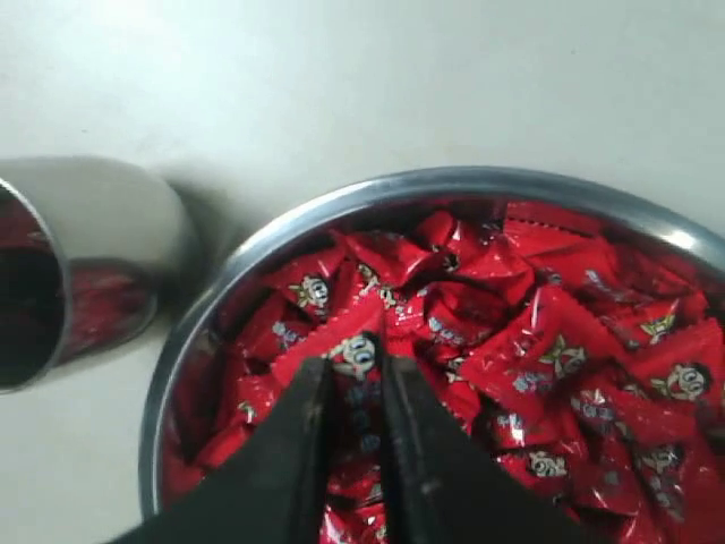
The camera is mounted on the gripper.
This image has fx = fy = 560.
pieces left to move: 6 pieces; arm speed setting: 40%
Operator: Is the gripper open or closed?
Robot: The gripper looks nearly closed, with only a narrow gap between its fingers.
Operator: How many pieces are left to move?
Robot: 6 pieces
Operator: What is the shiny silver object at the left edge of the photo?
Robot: It is a metal cup.
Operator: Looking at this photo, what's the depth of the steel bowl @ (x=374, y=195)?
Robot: Around 0.162 m
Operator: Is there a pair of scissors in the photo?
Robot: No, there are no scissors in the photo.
